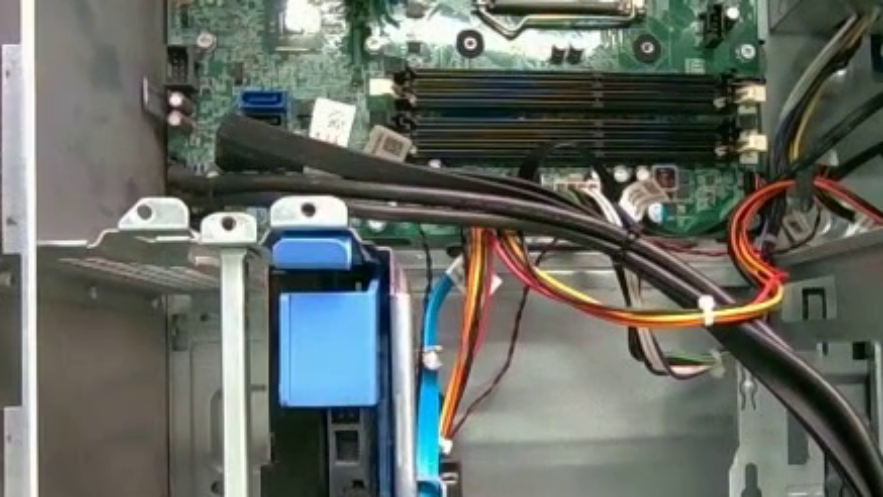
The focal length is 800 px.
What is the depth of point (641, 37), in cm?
34.1
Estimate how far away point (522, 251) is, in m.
0.273
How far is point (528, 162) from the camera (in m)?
0.309
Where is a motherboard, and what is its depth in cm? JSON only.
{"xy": [506, 5], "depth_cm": 33.2}
